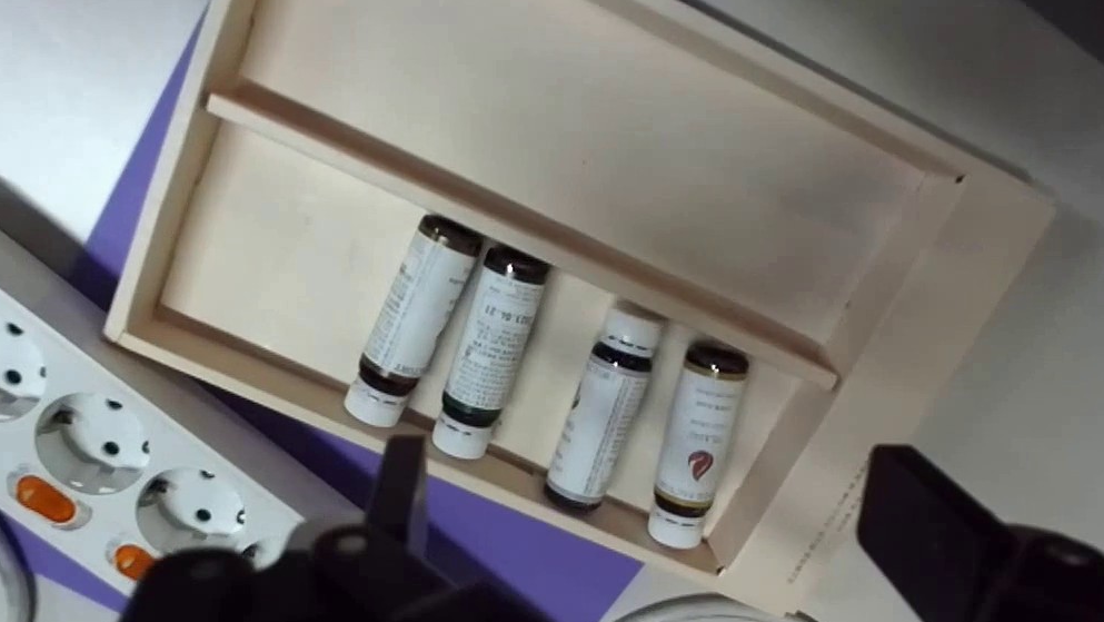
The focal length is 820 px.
How wide does the hand have to open to take the white-capped bottle at <608, 397>?
2.4 cm

What's your best estimate of how long the white-capped bottle at <608, 397> is?
Options: 8.1 cm | 67.9 cm | 16.5 cm | 33.5 cm
8.1 cm

